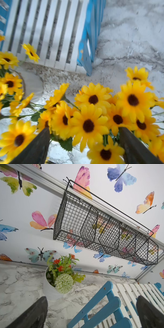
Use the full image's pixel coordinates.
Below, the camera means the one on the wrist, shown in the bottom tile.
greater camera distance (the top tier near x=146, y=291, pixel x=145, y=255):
pixel x=145, y=255
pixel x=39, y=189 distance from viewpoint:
347 millimetres
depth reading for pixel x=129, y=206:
448 millimetres
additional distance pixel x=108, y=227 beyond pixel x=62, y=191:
152 millimetres
